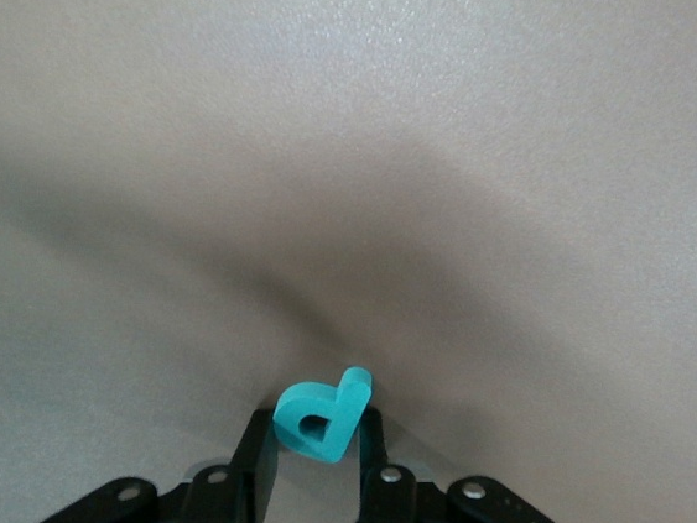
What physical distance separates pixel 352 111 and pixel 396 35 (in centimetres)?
2.2

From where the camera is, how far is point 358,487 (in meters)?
0.161

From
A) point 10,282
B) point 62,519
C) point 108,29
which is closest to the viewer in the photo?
point 62,519

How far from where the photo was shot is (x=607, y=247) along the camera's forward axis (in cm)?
13.7

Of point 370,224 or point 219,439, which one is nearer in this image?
point 370,224

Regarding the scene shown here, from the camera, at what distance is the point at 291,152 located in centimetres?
12.9

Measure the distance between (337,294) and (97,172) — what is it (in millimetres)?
75

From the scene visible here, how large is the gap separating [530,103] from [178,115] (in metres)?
0.093

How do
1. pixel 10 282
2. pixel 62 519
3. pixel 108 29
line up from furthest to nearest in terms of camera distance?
1. pixel 10 282
2. pixel 108 29
3. pixel 62 519

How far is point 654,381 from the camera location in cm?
14.9

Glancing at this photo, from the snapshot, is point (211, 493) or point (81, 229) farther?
point (81, 229)

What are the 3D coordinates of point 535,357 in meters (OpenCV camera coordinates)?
(0.057, 0.030, 0.147)

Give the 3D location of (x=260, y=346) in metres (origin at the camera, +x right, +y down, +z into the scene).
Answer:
(-0.027, 0.026, 0.146)

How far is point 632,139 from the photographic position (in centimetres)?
12.8

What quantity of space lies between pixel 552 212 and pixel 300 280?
7.4 centimetres

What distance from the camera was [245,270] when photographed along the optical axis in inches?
5.46

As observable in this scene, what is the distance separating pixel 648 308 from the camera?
0.142 m

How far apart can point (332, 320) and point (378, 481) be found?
0.047 meters

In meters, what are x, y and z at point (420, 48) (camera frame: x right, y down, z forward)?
(0.018, -0.054, 0.121)

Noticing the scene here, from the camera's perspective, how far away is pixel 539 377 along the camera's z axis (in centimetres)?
14.9

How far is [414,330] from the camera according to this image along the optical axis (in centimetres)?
14.4

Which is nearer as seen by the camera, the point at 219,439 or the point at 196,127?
the point at 196,127

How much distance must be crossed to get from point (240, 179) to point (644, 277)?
119 millimetres
